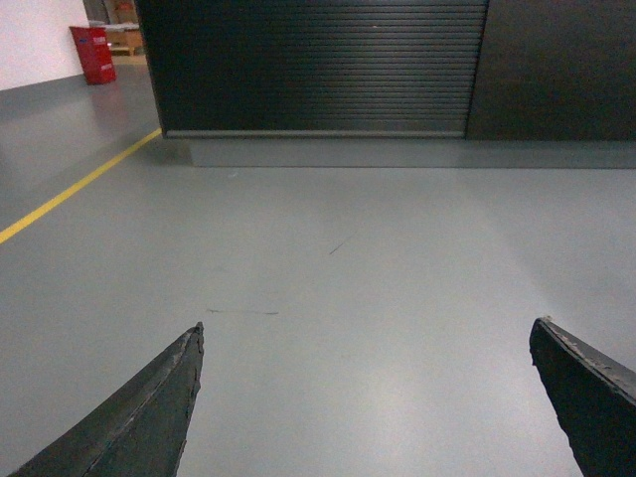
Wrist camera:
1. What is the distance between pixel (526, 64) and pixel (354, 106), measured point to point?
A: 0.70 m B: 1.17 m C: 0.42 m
A
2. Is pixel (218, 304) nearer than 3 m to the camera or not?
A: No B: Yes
B
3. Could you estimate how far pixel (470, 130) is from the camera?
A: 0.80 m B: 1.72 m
B
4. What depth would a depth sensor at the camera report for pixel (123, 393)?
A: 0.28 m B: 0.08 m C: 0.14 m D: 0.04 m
B
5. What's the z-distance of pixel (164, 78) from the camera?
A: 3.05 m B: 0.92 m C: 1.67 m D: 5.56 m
C
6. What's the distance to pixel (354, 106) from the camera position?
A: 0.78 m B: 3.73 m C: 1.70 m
C
